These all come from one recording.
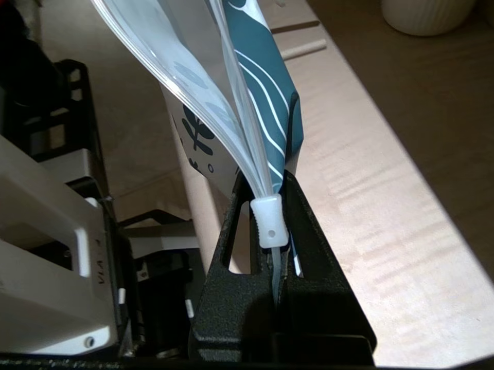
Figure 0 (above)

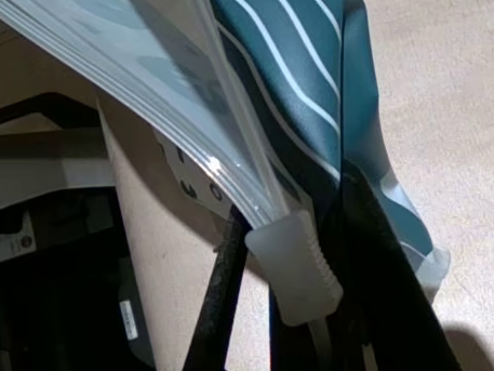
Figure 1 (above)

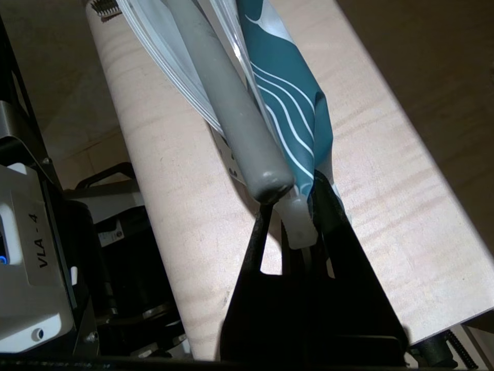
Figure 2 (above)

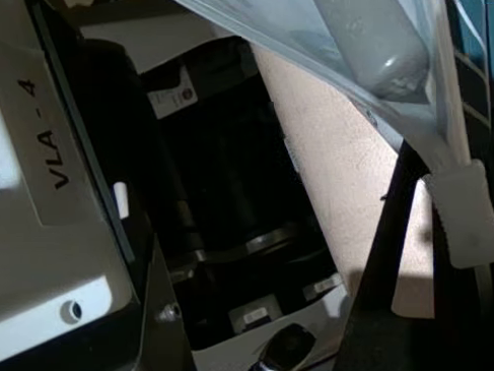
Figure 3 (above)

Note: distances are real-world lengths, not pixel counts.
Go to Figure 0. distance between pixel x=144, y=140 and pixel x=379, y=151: 1.10 m.
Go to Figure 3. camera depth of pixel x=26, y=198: 0.33 m.
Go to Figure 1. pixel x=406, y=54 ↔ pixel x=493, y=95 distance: 0.03 m.
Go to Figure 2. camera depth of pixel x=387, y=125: 0.23 m.
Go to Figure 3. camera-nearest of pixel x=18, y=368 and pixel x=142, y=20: Pixel x=18, y=368.
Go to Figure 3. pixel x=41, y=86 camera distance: 0.37 m.
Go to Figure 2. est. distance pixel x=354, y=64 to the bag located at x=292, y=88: 0.18 m.
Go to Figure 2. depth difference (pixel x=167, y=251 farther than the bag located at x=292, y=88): 0.14 m.
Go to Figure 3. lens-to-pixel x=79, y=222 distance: 0.35 m.
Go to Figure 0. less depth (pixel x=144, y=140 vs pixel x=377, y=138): Pixel x=377, y=138.
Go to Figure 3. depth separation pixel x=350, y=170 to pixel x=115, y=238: 0.17 m.
